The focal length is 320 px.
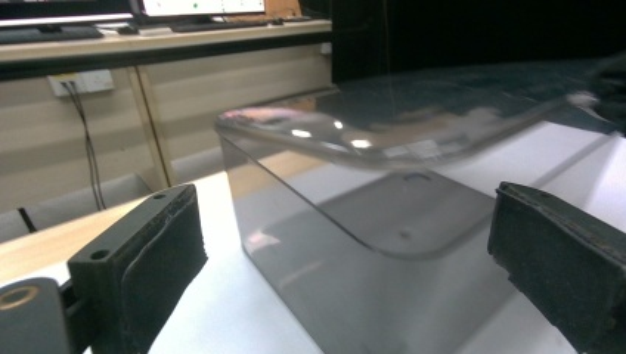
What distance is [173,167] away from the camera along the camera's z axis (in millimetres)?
1416

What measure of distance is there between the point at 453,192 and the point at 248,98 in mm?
1344

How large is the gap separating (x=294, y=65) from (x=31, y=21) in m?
1.050

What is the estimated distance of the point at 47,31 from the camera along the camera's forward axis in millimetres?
1245

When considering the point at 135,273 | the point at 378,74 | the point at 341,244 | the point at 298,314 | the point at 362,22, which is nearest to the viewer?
the point at 135,273

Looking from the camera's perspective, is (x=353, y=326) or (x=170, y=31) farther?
(x=170, y=31)

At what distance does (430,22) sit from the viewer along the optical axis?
1349 mm

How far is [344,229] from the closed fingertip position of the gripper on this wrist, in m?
0.013

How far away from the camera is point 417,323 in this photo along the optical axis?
126mm

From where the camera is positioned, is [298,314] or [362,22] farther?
[362,22]

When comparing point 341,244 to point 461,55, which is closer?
point 341,244

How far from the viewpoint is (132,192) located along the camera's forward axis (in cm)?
156.8

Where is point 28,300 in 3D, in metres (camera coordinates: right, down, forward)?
(-0.048, 0.021, 0.053)

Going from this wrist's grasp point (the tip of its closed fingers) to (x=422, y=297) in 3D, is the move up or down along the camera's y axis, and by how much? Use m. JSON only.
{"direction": "down", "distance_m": 0.037}

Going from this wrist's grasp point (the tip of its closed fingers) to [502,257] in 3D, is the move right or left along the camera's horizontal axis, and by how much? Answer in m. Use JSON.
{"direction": "right", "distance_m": 0.045}

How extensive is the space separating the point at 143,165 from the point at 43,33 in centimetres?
62.5

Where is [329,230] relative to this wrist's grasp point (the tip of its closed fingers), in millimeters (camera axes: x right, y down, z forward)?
(-3, 14, 13)

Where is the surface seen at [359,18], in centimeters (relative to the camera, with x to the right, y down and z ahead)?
(18.3, -63.6, 127.6)

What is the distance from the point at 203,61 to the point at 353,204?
4.072 ft

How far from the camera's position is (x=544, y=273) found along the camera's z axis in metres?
0.077

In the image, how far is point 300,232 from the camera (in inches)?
5.93

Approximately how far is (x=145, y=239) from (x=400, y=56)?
1.489 metres

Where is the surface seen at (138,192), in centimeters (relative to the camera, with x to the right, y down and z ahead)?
(-87.0, 7.5, 158.1)

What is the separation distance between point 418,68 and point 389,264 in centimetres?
153.1

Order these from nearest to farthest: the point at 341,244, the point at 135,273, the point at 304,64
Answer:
the point at 135,273
the point at 341,244
the point at 304,64

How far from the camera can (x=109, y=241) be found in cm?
6.4

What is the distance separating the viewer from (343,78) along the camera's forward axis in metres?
1.389
